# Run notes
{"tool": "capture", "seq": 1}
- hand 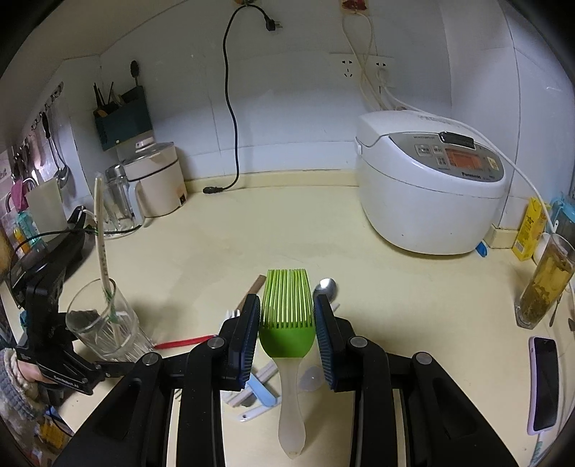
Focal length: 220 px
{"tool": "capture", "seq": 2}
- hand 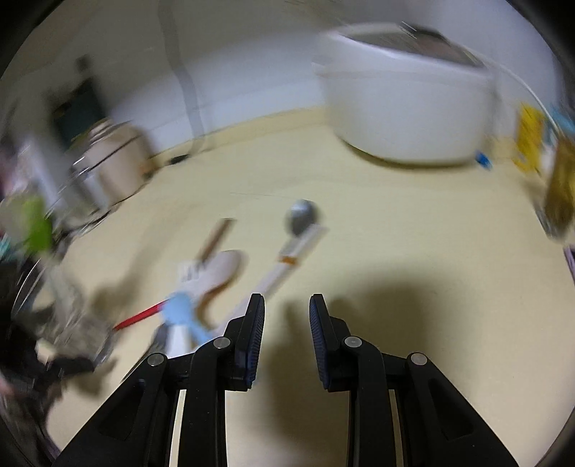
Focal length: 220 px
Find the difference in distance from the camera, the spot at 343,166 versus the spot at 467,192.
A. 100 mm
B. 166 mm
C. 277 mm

A

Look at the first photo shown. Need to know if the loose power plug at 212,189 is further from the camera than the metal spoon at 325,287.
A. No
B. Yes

B

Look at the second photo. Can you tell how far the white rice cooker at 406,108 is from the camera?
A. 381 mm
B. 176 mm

B

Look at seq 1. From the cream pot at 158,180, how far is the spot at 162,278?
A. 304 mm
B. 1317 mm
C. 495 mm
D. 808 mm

A

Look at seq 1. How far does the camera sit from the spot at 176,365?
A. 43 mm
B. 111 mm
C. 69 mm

C

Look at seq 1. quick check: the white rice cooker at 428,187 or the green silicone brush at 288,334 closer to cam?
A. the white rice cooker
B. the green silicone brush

B

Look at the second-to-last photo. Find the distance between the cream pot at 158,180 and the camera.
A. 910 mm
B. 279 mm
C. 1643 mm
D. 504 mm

D

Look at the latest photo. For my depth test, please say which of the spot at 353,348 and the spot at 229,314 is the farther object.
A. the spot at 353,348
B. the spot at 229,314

B

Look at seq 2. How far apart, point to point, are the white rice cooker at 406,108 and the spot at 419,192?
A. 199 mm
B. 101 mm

B

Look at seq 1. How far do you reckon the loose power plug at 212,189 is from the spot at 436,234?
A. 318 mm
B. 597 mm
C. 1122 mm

B

